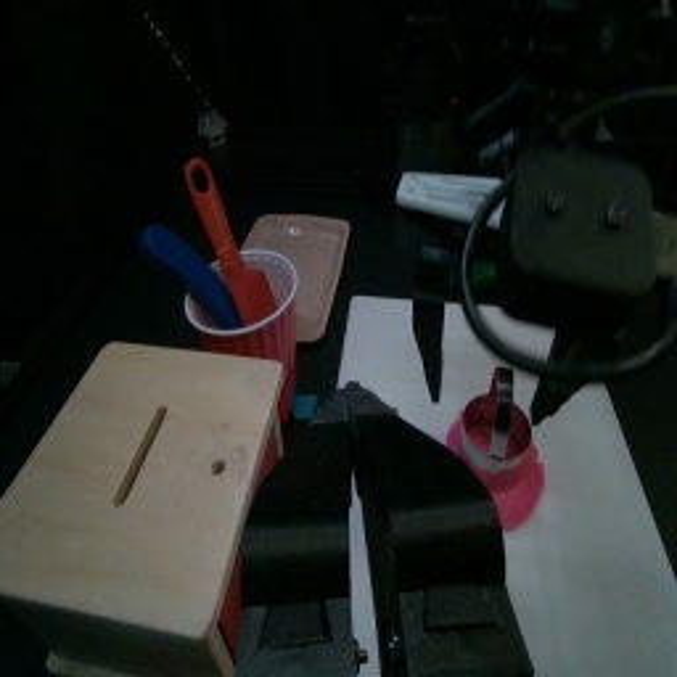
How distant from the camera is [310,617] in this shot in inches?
2.73

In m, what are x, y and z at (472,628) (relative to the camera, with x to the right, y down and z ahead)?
(0.021, 0.035, 0.067)

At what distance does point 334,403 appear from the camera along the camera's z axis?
12.8cm

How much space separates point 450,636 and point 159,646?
198mm

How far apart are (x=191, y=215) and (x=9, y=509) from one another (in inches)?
19.63

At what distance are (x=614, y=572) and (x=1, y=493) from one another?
1.711 ft

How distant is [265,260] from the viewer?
1.313 ft

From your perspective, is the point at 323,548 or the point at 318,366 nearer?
the point at 323,548

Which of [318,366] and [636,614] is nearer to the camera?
[636,614]

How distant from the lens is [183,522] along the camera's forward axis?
0.755 feet

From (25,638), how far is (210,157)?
67.2 centimetres

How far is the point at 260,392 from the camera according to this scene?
286 mm

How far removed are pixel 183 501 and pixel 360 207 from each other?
19.46 inches

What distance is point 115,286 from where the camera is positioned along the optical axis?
0.57 m

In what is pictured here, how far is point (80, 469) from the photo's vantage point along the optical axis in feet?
0.83

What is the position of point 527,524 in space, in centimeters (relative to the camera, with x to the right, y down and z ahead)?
(14.8, 10.8, 32.7)

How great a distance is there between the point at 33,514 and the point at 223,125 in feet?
2.42

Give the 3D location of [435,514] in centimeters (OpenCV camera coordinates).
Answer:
(1.7, 2.3, 7.4)

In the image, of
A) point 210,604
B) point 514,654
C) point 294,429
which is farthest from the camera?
point 294,429

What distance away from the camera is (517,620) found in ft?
0.22

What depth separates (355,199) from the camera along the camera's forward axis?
67.5 centimetres

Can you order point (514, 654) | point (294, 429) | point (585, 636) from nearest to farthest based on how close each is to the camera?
point (514, 654) → point (585, 636) → point (294, 429)

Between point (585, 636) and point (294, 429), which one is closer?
point (585, 636)
